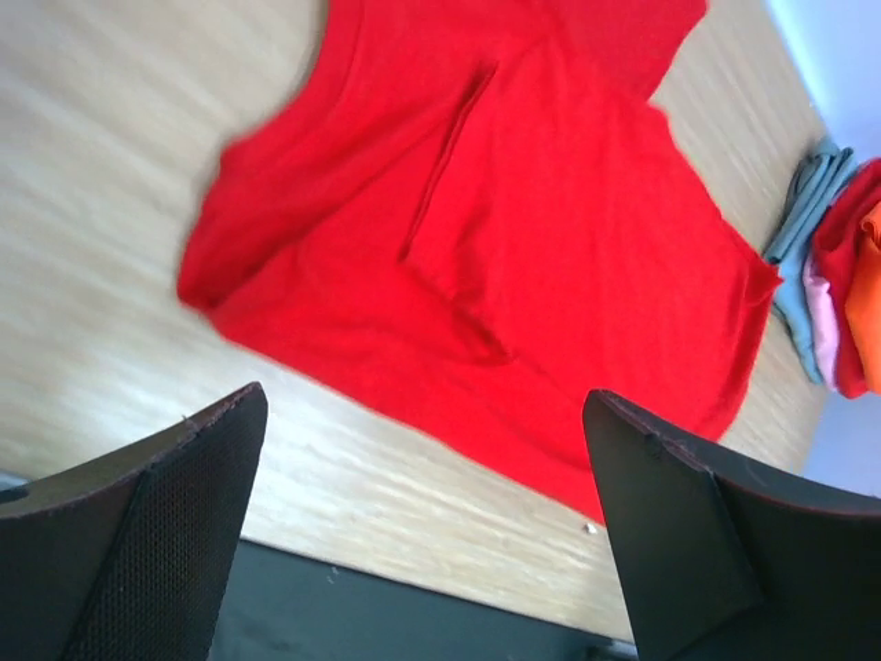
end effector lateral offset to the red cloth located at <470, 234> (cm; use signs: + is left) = -2.6
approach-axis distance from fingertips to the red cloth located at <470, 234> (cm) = 23.0
